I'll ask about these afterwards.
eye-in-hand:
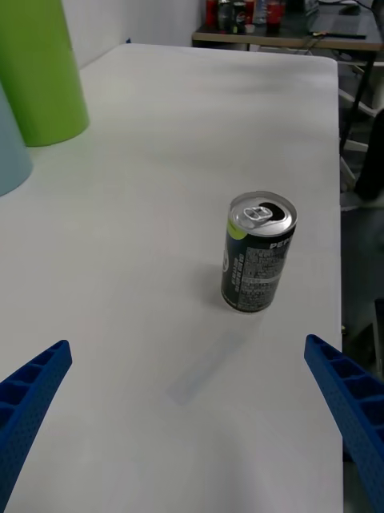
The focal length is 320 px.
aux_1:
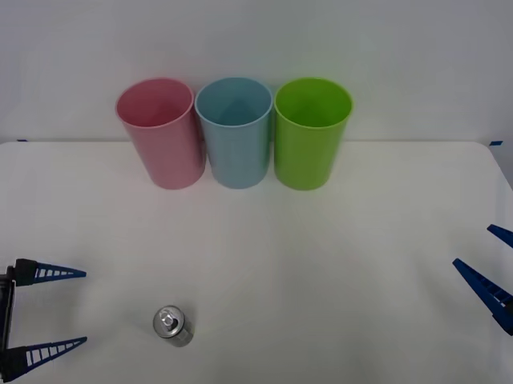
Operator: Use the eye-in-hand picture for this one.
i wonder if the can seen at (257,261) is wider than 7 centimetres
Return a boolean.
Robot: false
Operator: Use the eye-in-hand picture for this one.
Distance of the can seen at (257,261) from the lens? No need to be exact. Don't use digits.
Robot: twenty-four centimetres
